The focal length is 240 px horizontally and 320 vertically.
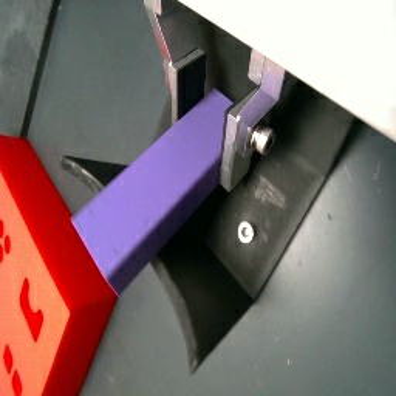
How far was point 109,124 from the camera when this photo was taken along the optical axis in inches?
9.48

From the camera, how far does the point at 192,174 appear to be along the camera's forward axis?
0.140 m

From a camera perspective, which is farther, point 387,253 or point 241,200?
point 241,200

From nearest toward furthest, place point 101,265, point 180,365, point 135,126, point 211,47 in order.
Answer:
point 101,265, point 211,47, point 180,365, point 135,126

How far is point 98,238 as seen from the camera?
0.409 ft

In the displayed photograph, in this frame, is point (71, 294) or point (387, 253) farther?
point (71, 294)

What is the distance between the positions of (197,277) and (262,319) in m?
0.055

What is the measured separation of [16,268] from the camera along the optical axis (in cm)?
23.9

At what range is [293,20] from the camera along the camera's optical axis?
6.4 cm

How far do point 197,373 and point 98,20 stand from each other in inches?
10.58

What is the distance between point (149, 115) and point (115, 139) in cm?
4.6

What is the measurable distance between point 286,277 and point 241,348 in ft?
0.165

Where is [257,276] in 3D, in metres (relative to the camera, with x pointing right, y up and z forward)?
(0.041, -0.036, 0.153)

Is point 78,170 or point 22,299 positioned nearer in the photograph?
point 78,170

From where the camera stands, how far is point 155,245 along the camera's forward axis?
136mm

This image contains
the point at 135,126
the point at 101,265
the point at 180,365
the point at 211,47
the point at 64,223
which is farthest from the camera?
the point at 64,223

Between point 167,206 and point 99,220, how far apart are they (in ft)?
0.120

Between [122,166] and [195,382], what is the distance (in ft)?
0.451

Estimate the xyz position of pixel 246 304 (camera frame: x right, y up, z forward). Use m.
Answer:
(0.033, -0.048, 0.148)

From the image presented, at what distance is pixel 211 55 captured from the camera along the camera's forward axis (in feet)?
0.506

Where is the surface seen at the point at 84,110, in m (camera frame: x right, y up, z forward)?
(-0.119, 0.073, 0.262)

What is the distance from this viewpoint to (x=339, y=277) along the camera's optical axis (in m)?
0.136

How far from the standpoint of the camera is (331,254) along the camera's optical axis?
13.8 cm
